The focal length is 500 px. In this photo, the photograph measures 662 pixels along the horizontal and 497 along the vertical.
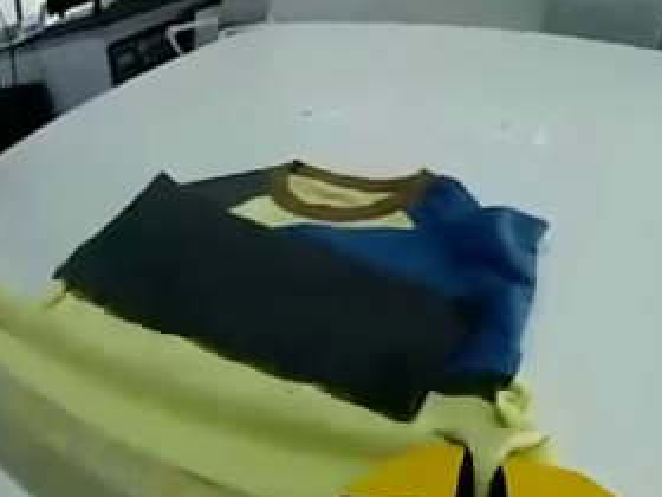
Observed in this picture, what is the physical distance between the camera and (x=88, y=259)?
0.351m

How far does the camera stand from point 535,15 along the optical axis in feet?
7.493

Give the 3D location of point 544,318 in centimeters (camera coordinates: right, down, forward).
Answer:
(12.0, 4.1, 26.4)

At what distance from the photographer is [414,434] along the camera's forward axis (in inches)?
8.39

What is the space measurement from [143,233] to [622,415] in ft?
1.144

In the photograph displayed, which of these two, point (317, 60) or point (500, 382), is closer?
point (500, 382)

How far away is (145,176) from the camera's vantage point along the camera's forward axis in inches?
19.11

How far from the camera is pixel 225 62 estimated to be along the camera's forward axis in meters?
0.859

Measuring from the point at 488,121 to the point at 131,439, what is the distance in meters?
0.457

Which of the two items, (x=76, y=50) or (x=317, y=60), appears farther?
(x=76, y=50)

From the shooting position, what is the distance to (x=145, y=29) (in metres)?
2.172

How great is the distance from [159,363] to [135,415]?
40 mm

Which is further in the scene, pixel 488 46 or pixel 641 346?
pixel 488 46

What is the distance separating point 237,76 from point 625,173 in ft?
1.950

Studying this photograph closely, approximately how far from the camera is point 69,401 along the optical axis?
241 mm

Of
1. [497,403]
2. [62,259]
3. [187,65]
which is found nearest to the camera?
[497,403]

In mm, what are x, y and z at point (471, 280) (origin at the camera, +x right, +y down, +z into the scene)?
(83, 19, 288)

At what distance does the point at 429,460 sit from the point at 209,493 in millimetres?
131

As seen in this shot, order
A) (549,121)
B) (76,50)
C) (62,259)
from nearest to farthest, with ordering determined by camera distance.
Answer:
(62,259), (549,121), (76,50)

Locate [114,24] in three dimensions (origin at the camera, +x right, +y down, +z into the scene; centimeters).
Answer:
(-107.5, -98.4, 202.0)

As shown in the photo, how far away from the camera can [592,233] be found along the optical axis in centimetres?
32.3

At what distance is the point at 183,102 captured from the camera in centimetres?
68.0

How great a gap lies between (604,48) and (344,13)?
214.5cm
